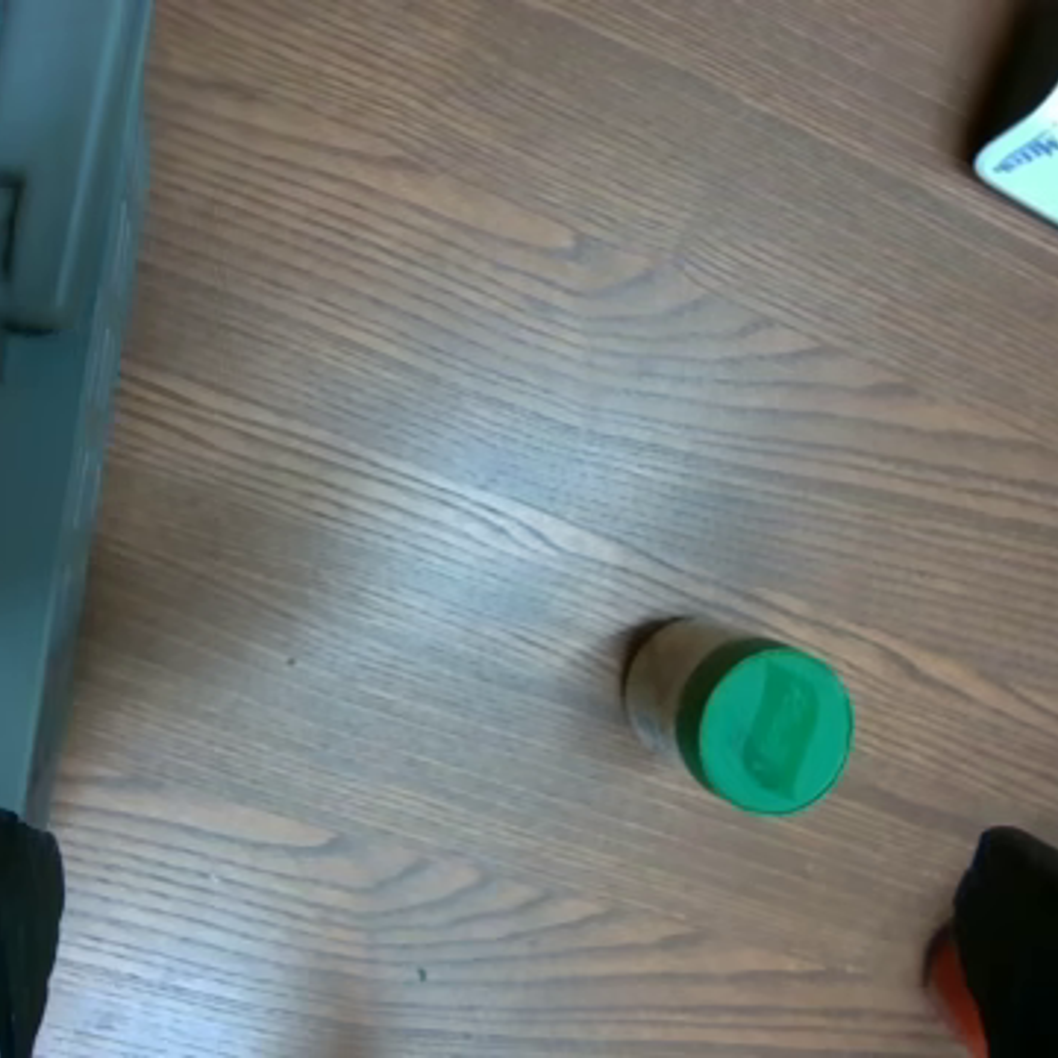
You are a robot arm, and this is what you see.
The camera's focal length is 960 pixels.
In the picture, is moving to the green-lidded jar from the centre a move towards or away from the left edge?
away from

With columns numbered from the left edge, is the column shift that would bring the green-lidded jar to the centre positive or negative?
negative

